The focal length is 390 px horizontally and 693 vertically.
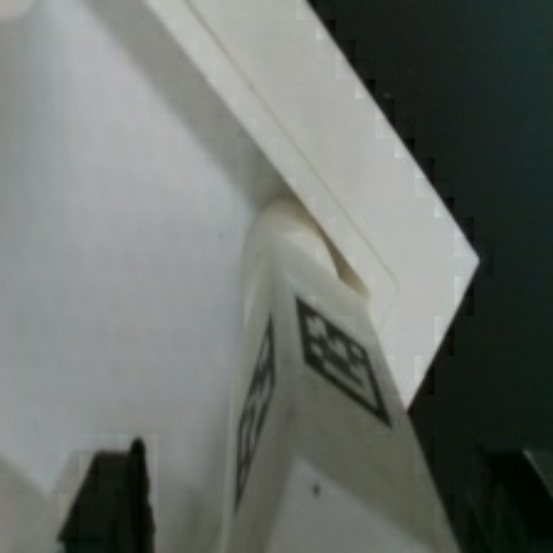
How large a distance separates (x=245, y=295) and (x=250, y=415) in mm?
59

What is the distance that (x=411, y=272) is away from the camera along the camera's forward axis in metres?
0.134

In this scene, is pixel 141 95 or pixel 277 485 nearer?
pixel 277 485

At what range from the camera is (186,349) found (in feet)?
0.521

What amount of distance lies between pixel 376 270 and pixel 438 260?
0.022 meters

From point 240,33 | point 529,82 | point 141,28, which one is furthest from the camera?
point 529,82

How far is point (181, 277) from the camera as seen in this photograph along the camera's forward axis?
0.153 meters

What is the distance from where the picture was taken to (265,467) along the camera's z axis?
0.063 m

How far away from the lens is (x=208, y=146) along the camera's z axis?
0.145m

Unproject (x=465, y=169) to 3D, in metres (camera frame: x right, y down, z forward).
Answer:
(0.075, -0.024, 0.159)

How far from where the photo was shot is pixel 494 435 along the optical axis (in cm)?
18.5

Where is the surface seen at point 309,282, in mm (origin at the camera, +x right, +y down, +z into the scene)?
(8, 2, 108)

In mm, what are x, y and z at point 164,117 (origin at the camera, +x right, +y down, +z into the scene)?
(-42, -32, 141)

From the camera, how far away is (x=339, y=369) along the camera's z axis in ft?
0.272

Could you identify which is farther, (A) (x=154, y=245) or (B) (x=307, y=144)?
(A) (x=154, y=245)

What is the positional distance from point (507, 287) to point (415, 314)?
0.062m

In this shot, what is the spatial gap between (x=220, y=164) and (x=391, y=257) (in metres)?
0.065

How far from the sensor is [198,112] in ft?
0.467

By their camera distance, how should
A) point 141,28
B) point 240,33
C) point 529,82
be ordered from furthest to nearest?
1. point 529,82
2. point 141,28
3. point 240,33

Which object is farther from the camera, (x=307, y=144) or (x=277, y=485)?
(x=307, y=144)

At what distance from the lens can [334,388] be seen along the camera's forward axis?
0.075 m

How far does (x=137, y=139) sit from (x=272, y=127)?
0.179 feet

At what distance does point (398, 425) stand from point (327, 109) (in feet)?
0.202
